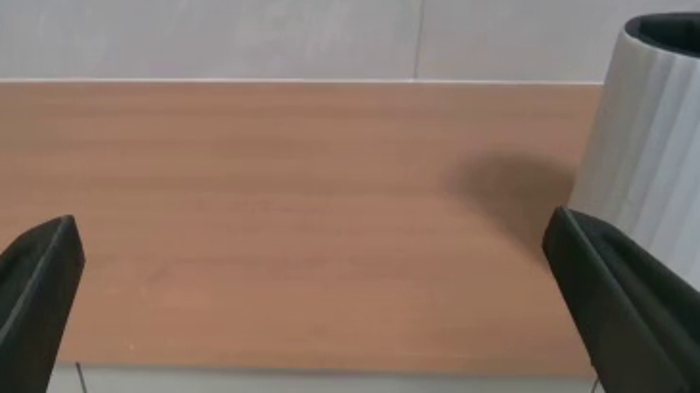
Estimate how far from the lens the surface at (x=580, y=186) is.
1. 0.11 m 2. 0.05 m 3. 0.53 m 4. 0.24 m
3
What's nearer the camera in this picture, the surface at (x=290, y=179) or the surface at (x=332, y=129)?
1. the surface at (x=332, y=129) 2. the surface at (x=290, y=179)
2
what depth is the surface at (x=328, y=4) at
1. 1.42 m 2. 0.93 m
2
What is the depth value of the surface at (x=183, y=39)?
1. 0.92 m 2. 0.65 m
1
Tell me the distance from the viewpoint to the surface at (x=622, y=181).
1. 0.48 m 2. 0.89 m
1
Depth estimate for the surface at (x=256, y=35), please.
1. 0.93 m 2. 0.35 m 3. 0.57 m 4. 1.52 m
1
